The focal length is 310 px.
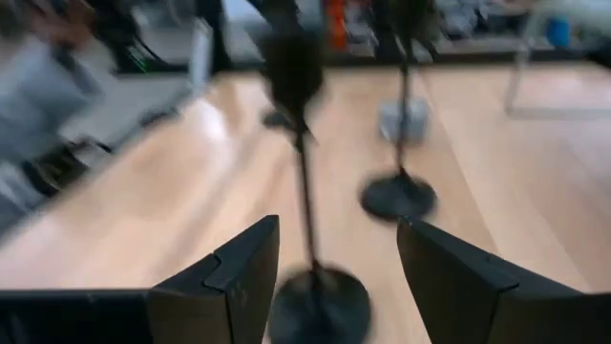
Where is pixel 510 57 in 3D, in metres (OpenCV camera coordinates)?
(0.383, -0.223, 0.586)

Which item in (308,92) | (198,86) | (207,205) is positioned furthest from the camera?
(198,86)

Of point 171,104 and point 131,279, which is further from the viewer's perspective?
point 171,104

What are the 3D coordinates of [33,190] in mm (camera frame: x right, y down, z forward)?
(-273, 15, 309)

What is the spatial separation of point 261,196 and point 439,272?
0.241 metres

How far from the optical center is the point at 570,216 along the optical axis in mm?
251

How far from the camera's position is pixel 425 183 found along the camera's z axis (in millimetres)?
293

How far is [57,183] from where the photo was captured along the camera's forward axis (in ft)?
1.020

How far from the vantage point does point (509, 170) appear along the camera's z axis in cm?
30.9

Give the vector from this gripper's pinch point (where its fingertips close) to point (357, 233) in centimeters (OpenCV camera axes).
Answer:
(3.0, 2.9, 14.5)

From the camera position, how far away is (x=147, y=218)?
0.956 ft

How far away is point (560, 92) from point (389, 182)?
367 mm

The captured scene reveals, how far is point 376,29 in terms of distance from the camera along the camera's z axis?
1.951 ft

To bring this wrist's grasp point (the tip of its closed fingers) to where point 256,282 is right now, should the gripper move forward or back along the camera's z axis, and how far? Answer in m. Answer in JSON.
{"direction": "back", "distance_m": 0.032}

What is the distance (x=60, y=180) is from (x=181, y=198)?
0.127 meters

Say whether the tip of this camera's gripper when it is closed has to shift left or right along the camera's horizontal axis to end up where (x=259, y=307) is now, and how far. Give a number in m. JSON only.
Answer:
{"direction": "left", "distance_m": 0.023}

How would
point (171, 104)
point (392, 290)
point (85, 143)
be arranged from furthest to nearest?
point (171, 104), point (85, 143), point (392, 290)

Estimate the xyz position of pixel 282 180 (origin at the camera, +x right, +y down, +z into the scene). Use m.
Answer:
(-0.027, 0.005, 0.326)

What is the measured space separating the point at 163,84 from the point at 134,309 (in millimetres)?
708

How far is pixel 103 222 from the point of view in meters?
0.291

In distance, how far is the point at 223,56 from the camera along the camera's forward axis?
0.655 m

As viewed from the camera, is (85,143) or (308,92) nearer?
(308,92)

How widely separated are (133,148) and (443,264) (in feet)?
1.430

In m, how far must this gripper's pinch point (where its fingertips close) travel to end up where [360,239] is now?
0.147

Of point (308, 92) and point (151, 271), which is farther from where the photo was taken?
point (151, 271)

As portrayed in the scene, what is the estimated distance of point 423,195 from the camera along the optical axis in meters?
0.278

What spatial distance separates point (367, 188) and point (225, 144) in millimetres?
202
